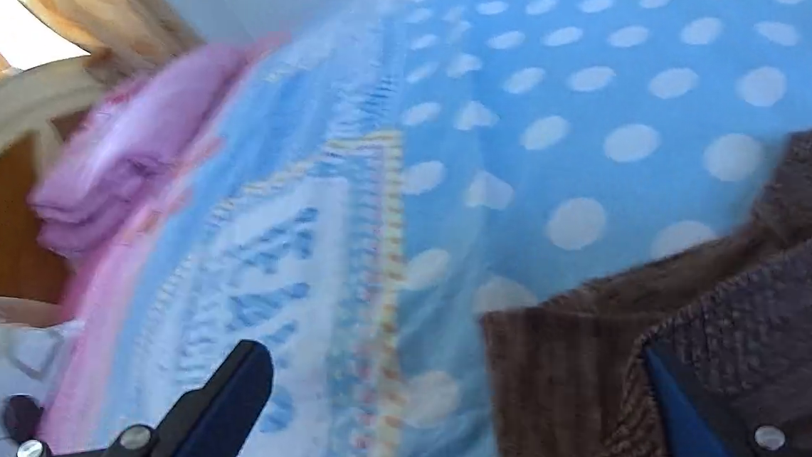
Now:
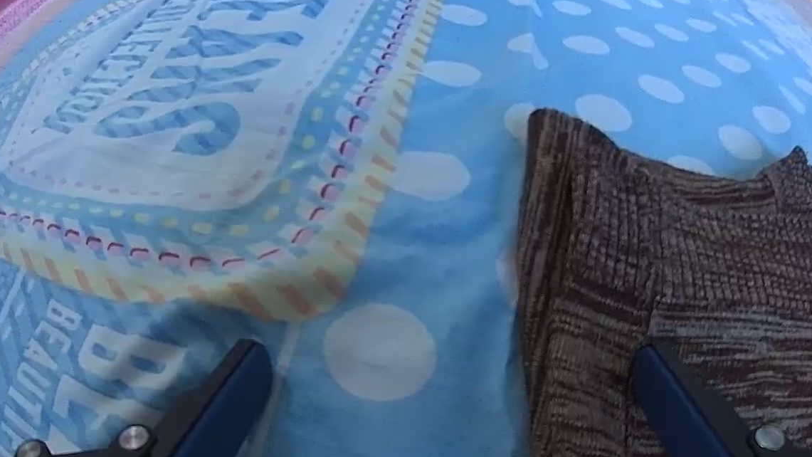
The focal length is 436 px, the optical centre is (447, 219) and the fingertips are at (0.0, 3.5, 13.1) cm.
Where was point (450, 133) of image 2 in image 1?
[435, 344]
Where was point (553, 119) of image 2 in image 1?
[493, 325]
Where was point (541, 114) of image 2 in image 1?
[482, 322]
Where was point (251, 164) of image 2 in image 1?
[310, 431]
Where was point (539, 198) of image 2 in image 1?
[498, 410]
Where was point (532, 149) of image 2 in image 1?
[489, 355]
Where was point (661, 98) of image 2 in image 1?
[634, 158]
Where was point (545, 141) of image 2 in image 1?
[491, 350]
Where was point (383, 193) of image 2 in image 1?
[399, 430]
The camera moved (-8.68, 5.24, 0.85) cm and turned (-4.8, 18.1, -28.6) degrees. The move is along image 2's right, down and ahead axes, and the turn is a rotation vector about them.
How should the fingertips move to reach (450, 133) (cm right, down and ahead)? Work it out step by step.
In image 1: (435, 344)
Lens distortion: small
Corrected for the turn = (435, 344) rotated by (4.8, -18.1, 28.6) degrees = (244, 258)
Disparity in x = 244 - 450 = -206 px
Pixels from centre = 244 - 447 = -203 px
Depth = (focal length * move right - pixels from centre * move ahead) / disparity = (436 * (-8.68) - (-203) * 0.85) / (-206) = (-3784.48 - (-172.55)) / (-206) = -3611.93 / (-206) = 17.5 cm
Right of the camera = (x - centre x) * depth / focal length = (450 - 447) * 17.5 / 436 = 0.1 cm
Down from the camera = (y - centre y) * depth / focal length = (133 - 219) * 17.5 / 436 = -3.5 cm
Offset = (right, down, depth) - fingertips = (0.1, -3.5, 17.5) - (0.0, 3.5, 13.1) = (0.1, -7.0, 4.4) cm
Between the fingers? no
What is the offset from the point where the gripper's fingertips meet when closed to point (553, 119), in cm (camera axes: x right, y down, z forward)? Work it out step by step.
In image 1: (493, 325)
Lens distortion: small
Corrected for the turn = (493, 325) rotated by (4.8, -18.1, 28.6) degrees = (311, 266)
Disparity in x = 311 - 553 = -242 px
Pixels from centre = 311 - 447 = -136 px
Depth = (focal length * move right - pixels from centre * move ahead) / disparity = (436 * (-8.68) - (-136) * 0.85) / (-242) = (-3784.48 - (-115.6)) / (-242) = -3668.88 / (-242) = 15.2 cm
Right of the camera ~ 3.8 cm
Down from the camera ~ -3.6 cm
Offset = (right, down, depth) - fingertips = (3.8, -3.6, 15.2) - (0.0, 3.5, 13.1) = (3.8, -7.1, 2.1) cm
Between the fingers? no
